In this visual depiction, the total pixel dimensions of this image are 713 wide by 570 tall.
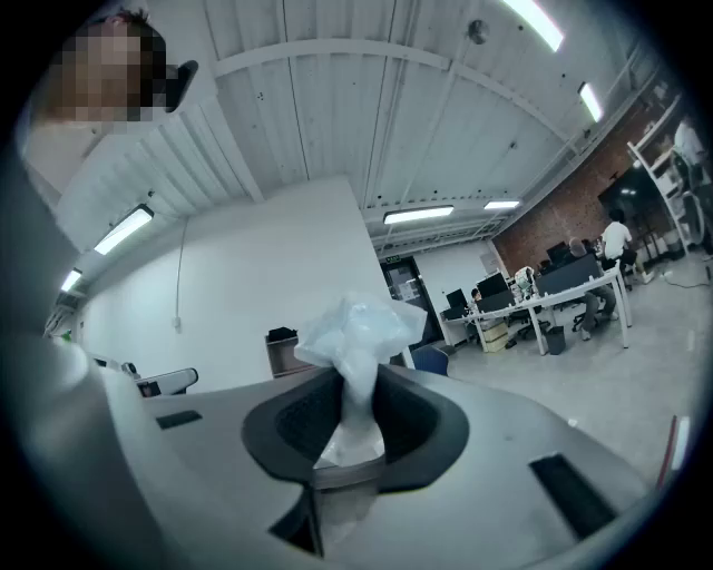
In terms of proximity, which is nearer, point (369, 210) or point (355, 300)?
point (355, 300)

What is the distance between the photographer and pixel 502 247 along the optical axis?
4122 millimetres

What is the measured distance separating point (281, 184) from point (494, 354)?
13.513ft

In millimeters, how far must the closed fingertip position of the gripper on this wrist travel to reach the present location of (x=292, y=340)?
1157

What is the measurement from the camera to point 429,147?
1.65 meters

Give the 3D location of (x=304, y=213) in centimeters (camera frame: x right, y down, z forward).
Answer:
(-51.9, -66.5, 154.5)

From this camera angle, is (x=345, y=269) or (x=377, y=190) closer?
(x=345, y=269)

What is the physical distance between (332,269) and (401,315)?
1.29 metres

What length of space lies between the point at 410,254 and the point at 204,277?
436.4cm

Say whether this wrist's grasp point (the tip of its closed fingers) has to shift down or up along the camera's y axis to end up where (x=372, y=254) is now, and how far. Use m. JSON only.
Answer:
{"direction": "up", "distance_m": 0.284}

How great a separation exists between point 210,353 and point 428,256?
4.83 m

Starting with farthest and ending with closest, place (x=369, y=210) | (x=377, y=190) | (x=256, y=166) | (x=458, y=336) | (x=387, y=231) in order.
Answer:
1. (x=458, y=336)
2. (x=387, y=231)
3. (x=369, y=210)
4. (x=377, y=190)
5. (x=256, y=166)

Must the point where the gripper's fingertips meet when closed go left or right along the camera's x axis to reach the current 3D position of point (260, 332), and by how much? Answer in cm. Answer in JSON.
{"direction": "left", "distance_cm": 74.7}

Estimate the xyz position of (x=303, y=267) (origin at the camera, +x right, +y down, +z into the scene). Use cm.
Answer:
(-45.0, -10.9, 136.0)

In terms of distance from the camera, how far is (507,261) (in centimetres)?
406.1

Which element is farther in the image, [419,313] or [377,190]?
[377,190]

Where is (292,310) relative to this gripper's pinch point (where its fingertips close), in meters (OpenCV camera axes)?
(-0.497, 0.175, 1.135)

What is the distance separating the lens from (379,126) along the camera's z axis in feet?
4.30

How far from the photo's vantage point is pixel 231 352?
42.79 inches

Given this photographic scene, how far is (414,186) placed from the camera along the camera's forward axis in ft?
7.52

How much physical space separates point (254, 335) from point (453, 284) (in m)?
4.61

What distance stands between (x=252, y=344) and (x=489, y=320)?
3515mm

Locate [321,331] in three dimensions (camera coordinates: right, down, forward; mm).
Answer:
(-23, 33, 105)

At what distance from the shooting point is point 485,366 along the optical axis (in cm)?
209.9

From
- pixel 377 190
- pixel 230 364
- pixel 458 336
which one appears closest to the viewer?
pixel 230 364

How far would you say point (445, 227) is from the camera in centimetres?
347.1

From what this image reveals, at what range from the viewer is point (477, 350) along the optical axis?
2.93 m
